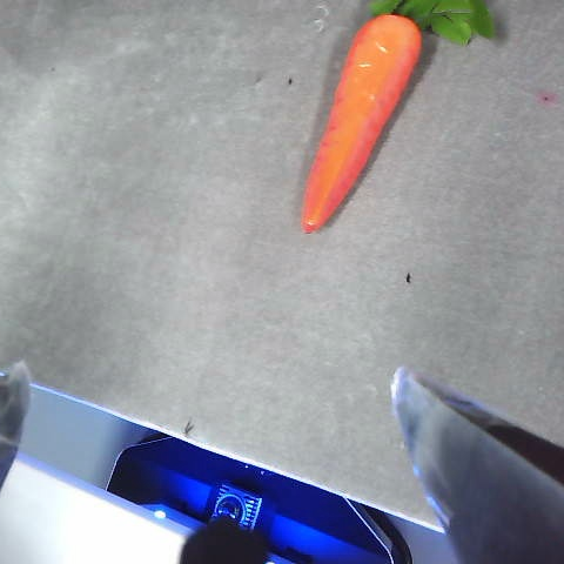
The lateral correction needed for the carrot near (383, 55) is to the right.
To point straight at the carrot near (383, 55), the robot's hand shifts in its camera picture up.
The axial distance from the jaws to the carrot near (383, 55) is 9.1 inches.
